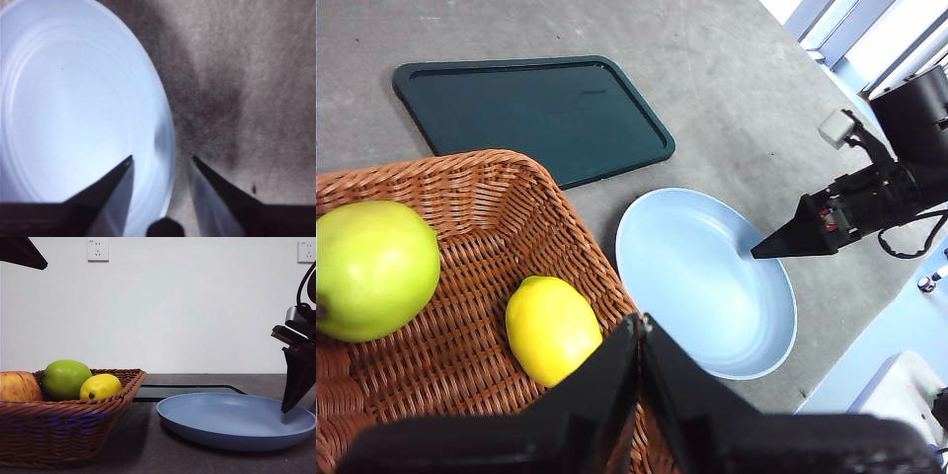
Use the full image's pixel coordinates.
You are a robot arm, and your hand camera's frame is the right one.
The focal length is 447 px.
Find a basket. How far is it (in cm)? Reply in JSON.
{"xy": [495, 188], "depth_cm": 34.2}
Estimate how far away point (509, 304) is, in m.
0.289
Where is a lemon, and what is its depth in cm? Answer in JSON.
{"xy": [554, 329], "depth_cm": 27.4}
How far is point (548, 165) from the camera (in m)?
0.430
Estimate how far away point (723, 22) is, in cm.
83.3
